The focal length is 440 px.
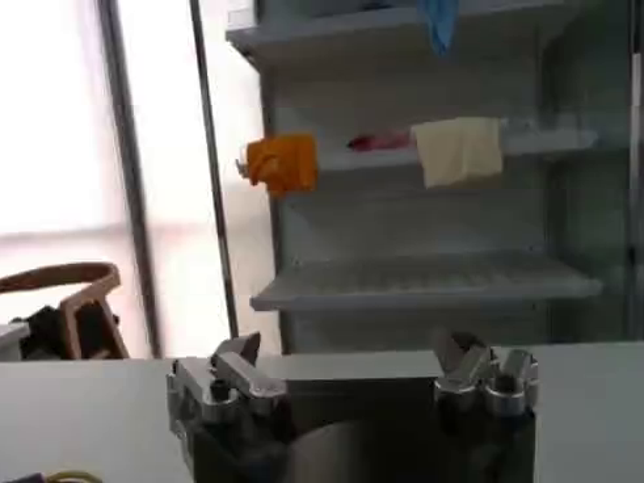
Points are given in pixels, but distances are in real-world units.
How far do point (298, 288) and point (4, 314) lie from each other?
1.544 meters

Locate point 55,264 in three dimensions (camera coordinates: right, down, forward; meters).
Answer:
(-1.235, 0.107, 2.048)

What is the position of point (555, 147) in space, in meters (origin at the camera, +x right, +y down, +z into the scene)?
(0.571, -0.229, 1.038)

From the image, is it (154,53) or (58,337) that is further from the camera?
(154,53)

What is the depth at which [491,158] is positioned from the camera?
3.431 ft

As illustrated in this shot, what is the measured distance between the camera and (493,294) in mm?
1075

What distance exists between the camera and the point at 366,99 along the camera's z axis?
4.788 feet

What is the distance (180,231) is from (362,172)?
0.876m

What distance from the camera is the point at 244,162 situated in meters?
1.206

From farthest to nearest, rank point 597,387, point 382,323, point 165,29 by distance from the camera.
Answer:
point 165,29 > point 382,323 > point 597,387

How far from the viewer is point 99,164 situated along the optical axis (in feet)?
6.301

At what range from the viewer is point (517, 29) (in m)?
1.187

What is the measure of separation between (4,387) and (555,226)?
1.437m

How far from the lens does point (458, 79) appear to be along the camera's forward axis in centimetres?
140.2

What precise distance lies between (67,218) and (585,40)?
6.955 ft

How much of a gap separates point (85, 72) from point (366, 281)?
1.514 meters

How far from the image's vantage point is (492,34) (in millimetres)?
1223

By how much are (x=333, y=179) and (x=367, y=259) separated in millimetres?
296

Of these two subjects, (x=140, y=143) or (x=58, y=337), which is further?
(x=140, y=143)

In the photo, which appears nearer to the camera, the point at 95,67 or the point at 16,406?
the point at 16,406

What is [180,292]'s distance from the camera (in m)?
1.930

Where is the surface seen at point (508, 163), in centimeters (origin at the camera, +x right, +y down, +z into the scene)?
(60.0, -25.0, 137.6)

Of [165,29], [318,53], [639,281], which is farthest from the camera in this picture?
[165,29]
